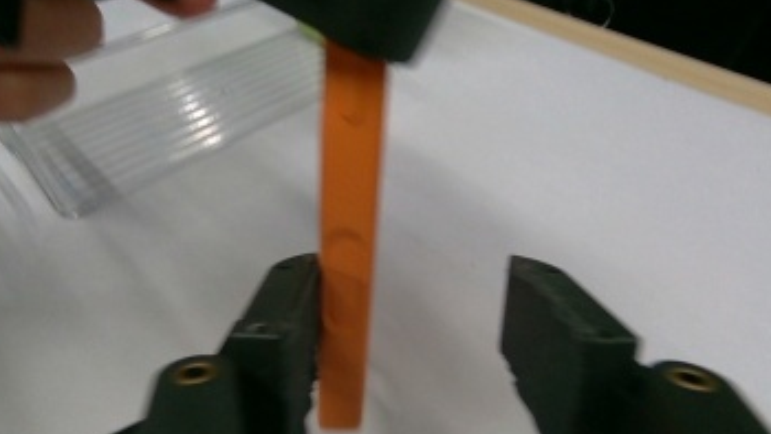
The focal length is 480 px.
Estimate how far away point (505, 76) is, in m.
0.339
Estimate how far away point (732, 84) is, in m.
0.377
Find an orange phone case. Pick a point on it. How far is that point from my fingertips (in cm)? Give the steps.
Where the fingertips would meet: at (403, 283), depth ~ 11.2 cm
Orange phone case: at (353, 258), depth ~ 9.0 cm
Ahead = object depth - fingertip depth = 9.0 - 11.2 = -2.2 cm
Right of the fingertips ~ -1.1 cm
Down from the fingertips ~ -0.6 cm
Total distance = sqrt(ahead**2 + right**2 + down**2) = sqrt((-2.2)**2 + (-1.1)**2 + (-0.6)**2) = 2.5 cm
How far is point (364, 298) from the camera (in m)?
0.088
